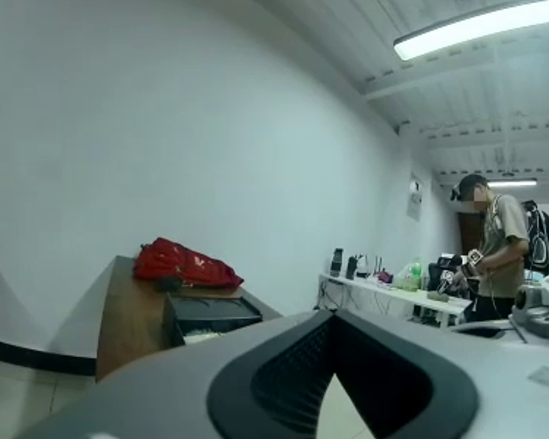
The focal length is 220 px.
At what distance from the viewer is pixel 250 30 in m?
1.373

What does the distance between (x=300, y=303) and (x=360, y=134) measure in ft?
6.058

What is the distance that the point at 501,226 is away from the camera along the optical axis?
82.6 cm

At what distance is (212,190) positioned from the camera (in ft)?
4.570

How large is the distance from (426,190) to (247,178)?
289.2 cm

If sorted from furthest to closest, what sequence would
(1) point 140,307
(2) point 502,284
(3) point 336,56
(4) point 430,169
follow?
(4) point 430,169 > (3) point 336,56 > (2) point 502,284 > (1) point 140,307

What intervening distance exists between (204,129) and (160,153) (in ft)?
0.986

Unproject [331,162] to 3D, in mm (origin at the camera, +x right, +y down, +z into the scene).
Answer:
(513, -534, 1960)

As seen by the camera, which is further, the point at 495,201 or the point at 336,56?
the point at 336,56

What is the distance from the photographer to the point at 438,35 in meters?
0.936

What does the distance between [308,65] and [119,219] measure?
1.867m

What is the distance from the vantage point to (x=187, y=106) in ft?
4.072

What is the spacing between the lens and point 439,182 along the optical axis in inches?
154.41

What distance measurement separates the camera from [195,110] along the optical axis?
1275 mm

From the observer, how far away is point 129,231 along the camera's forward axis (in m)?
1.153

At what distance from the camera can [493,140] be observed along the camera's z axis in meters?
2.053

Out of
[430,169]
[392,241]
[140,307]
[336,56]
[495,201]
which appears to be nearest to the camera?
[140,307]

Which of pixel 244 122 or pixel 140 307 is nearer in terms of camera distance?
pixel 140 307

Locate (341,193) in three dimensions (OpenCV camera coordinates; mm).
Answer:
(644, -258, 2071)

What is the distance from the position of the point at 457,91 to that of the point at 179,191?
9.526 feet

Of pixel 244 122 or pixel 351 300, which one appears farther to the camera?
pixel 351 300

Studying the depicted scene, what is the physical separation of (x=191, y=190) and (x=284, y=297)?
42.20 inches

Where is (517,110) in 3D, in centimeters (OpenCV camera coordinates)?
(284.6, -131.9, 148.3)
